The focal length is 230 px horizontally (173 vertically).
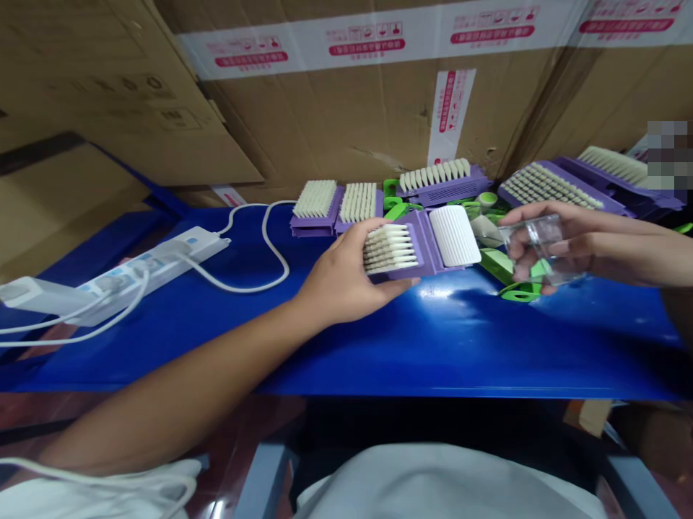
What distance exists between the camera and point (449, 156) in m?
0.351

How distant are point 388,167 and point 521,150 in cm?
21.1

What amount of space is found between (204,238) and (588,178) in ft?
1.859

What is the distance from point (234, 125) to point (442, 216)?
1.197 feet

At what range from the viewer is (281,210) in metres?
0.467

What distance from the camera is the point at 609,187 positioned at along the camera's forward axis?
23.8 cm

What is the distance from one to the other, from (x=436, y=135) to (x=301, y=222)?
267 millimetres

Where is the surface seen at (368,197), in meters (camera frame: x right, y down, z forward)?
(0.036, -0.129, 0.357)

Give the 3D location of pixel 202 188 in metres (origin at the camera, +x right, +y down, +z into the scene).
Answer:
(-0.269, -0.178, 0.482)

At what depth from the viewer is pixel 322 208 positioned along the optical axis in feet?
1.181

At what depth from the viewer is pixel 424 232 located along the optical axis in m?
0.176

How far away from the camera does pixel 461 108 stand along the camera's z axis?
0.286 meters

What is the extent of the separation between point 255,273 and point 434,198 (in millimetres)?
333

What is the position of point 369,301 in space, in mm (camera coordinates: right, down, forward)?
(22, 49, 202)

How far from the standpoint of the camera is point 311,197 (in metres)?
0.374

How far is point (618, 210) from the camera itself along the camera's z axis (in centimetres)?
20.8

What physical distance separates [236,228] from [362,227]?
32.5 centimetres

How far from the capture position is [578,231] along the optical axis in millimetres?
156
